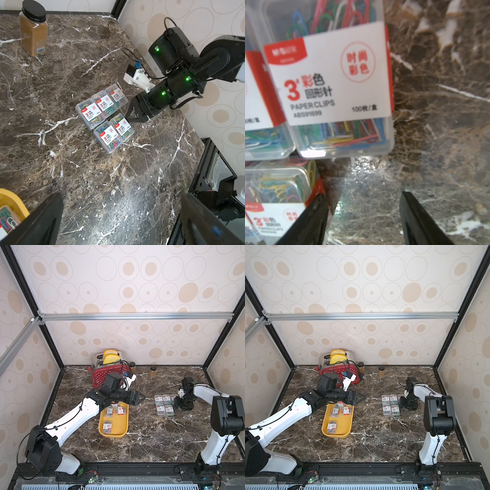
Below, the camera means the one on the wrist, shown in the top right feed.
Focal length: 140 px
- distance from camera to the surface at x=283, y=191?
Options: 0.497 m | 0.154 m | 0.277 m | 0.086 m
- 0.086 m
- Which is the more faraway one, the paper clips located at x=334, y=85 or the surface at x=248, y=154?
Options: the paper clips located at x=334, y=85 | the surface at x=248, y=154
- the surface at x=248, y=154
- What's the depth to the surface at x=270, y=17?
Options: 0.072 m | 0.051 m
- 0.051 m
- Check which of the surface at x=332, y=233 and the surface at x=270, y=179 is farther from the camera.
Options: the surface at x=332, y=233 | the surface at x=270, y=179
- the surface at x=332, y=233
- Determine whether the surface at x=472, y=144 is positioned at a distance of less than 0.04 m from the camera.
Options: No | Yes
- No
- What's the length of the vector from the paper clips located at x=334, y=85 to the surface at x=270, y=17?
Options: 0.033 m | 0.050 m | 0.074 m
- 0.033 m
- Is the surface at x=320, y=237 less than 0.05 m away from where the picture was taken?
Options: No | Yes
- No
